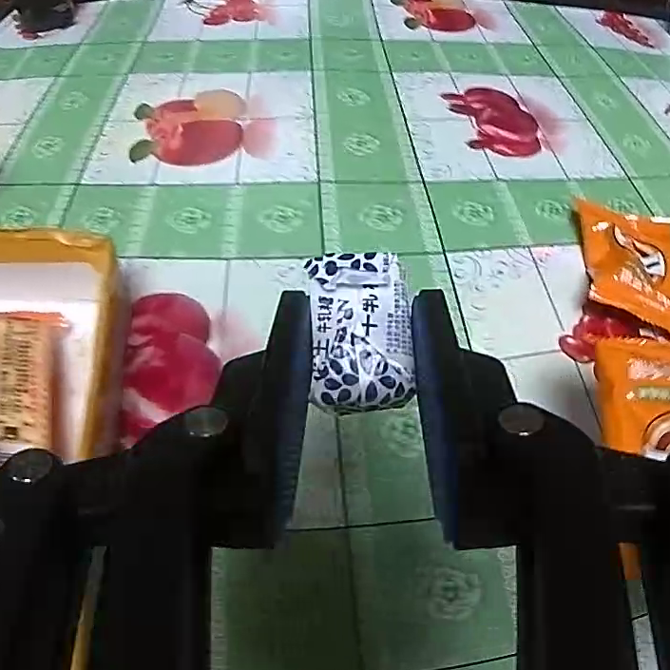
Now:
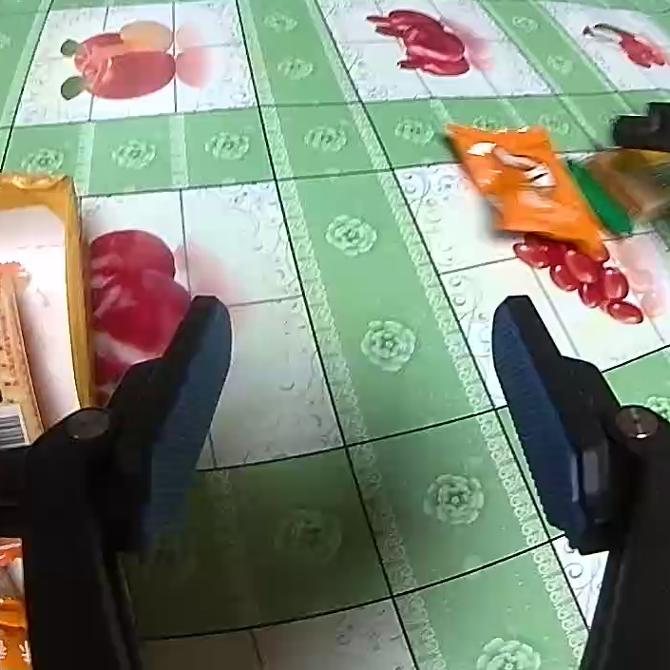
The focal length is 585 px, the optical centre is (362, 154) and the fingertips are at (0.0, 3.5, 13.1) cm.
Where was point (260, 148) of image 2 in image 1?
[314, 224]
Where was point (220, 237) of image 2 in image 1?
[259, 308]
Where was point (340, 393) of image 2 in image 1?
[351, 474]
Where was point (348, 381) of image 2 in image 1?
[362, 463]
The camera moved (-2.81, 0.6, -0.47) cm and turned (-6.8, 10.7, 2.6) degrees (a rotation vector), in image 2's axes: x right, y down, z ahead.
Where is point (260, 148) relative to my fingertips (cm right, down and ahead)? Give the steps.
Match in image 1: (314, 224)
Lens distortion: small
Without the rotation = (314, 224) rotated by (6.8, -10.7, -2.6) degrees = (203, 160)
Shift in x = 203 - 260 = -57 px
Pixels from centre = 203 - 362 = -159 px
Depth = (focal length × move right - pixels from centre × move ahead) / shift = (585 × (-2.81) - (-159) × (-0.47)) / (-57) = (-1643.85 - 74.73) / (-57) = -1718.58 / (-57) = 30.2 cm
Right of the camera = (x - centre x) × depth / focal length = (260 - 362) × 30.2 / 585 = -5.3 cm
Down from the camera = (y - centre y) × depth / focal length = (148 - 154) × 30.2 / 585 = -0.3 cm
From the fingertips = (right, down, depth) - fingertips = (-5.3, -0.3, 30.2) - (0.0, 3.5, 13.1) = (-5.3, -3.8, 17.1) cm
Would closing now pinch that exact spot? no
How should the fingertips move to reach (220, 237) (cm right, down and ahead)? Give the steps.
Match in image 1: (259, 308)
Lens distortion: small
Without the rotation = (259, 308) rotated by (6.8, -10.7, -2.6) degrees = (151, 248)
Shift in x = 151 - 220 = -69 px
Pixels from centre = 151 - 362 = -211 px
Depth = (focal length × move right - pixels from centre × move ahead) / shift = (585 × (-2.81) - (-211) × (-0.47)) / (-69) = (-1643.85 - 99.17) / (-69) = -1743.02 / (-69) = 25.3 cm
Right of the camera ≈ -6.3 cm
Down from the camera ≈ 3.7 cm
From the fingertips = (right, down, depth) - fingertips = (-6.3, 3.7, 25.3) - (0.0, 3.5, 13.1) = (-6.3, 0.2, 12.2) cm
Would closing now pinch that exact spot? no
